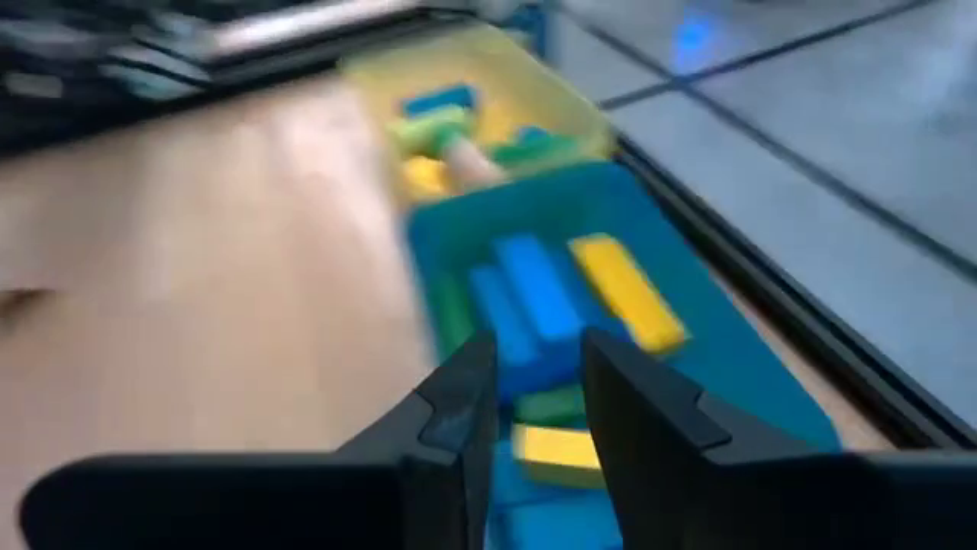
> Assuming the lens faces north, is the yellow block at (632, 298) west or east of the blue bar block at (460, 93)?
A: east B: west
A
> From the wrist camera's view, if the gripper slides left, is it moving toward or away from the yellow block at (632, 298)?
A: toward B: away from
B
